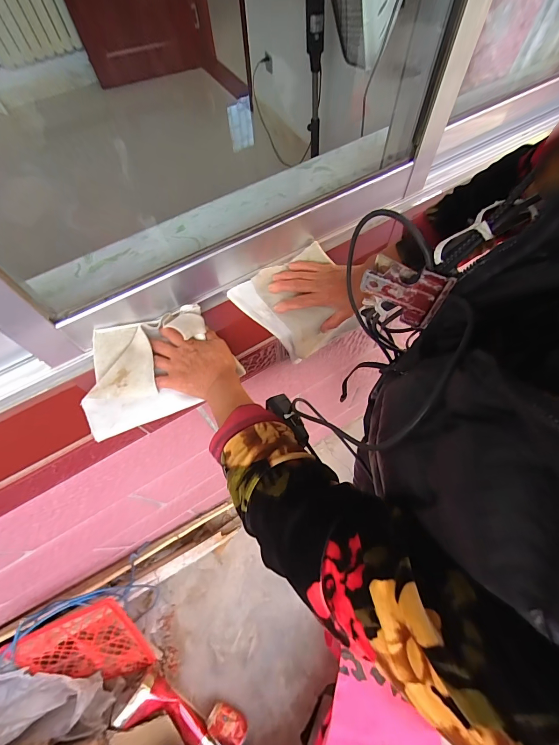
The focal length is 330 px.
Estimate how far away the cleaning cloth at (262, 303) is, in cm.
55.3
